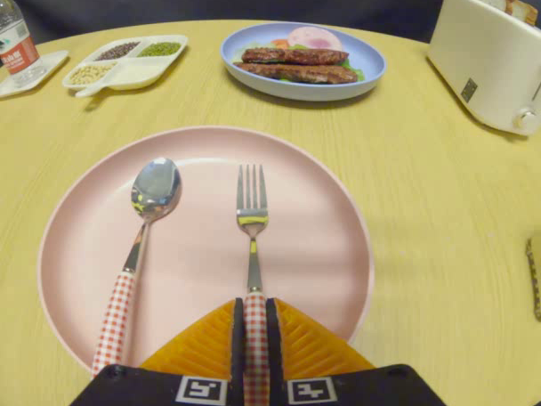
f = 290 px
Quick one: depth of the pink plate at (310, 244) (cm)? It's about 17.9cm away.
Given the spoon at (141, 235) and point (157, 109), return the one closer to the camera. Pretty sure it's the spoon at (141, 235).
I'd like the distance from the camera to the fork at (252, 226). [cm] Close to 18.5cm.
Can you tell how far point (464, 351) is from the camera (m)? 0.134m from the camera.
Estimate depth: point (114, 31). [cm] That's 42.7cm.
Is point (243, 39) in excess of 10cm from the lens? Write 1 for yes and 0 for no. 1
